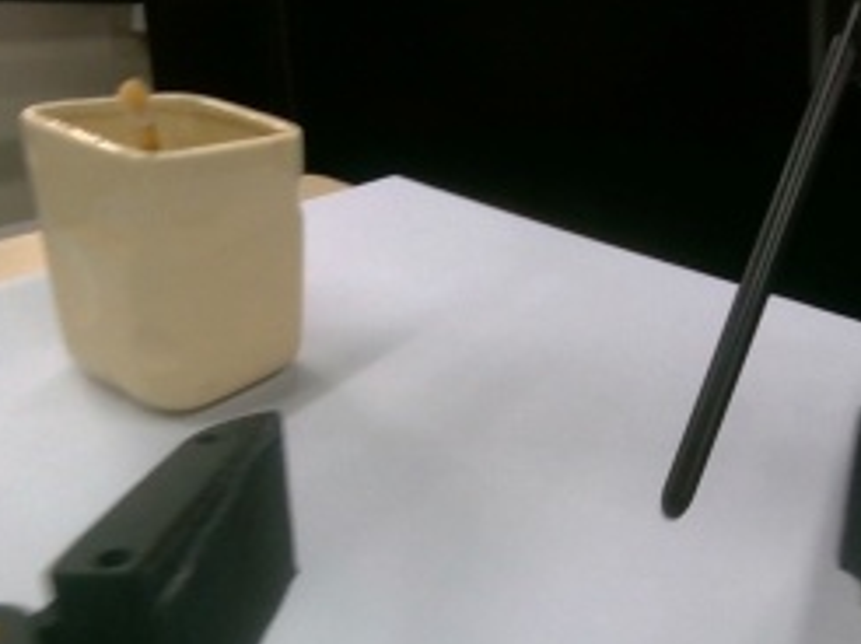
Operator: What's the distance from my viewpoint to the cream square-sided ceramic cup at pixel (169, 222) in inches? Answer in JSON.
Robot: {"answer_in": 10.6}
Operator: Not the length, the width: how wide is the cream square-sided ceramic cup at pixel (169, 222) in inches? Answer in JSON.
Robot: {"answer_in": 3.9}
